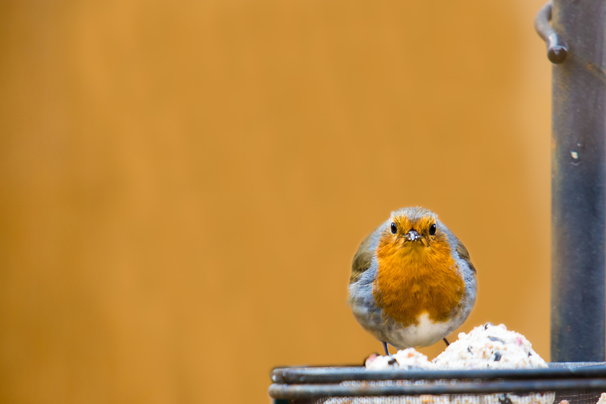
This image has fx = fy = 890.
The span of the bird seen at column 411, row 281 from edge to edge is 2.7 inches.
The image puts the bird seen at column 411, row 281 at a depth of 18.9 inches.
